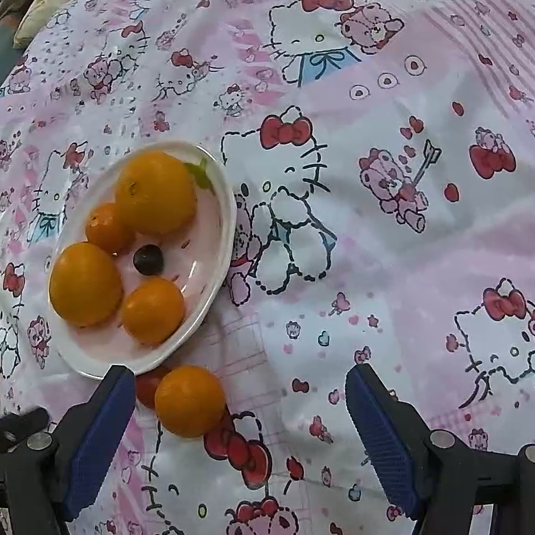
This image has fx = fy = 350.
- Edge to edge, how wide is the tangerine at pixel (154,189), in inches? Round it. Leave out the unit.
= 2
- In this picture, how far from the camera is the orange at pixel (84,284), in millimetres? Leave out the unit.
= 240
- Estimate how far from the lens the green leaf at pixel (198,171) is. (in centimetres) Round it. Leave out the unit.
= 26
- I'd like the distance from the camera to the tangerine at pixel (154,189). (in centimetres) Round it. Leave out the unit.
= 23
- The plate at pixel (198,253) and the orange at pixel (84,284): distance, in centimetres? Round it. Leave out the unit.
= 9
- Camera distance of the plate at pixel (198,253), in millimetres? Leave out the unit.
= 249
